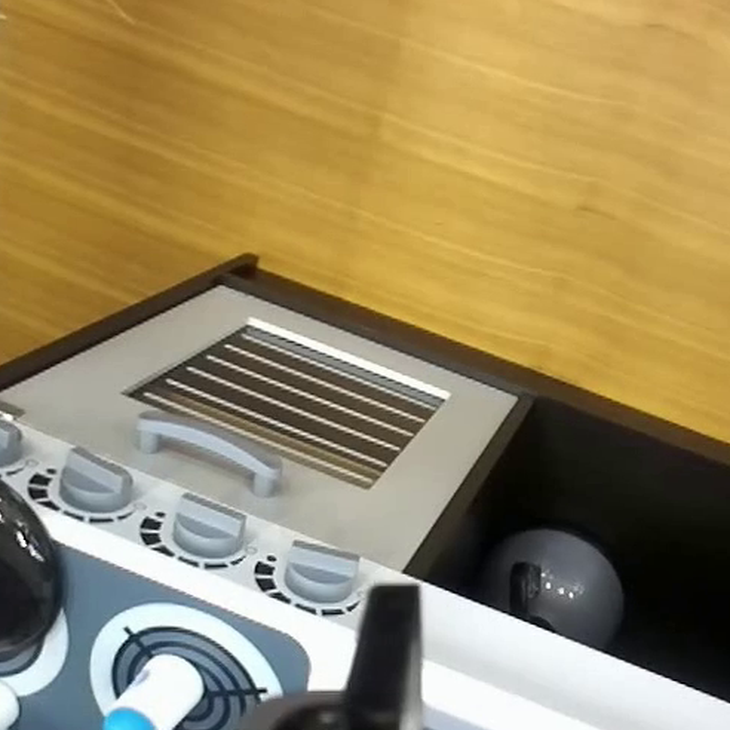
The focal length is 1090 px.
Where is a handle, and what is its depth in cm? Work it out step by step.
Position in the image: (158, 426)
Opposite edges: (138, 422), (279, 477)
Span in pixels = √((279 − 138)² + (477 − 422)²) = 151 px
True span ≈ 10.0 cm
Depth = focal length × true span ÷ span in pixels = 1090 × 10.0 ÷ 151 = 72.2 cm
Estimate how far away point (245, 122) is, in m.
1.001
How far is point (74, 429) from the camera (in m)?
0.703
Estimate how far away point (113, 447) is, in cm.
69.8
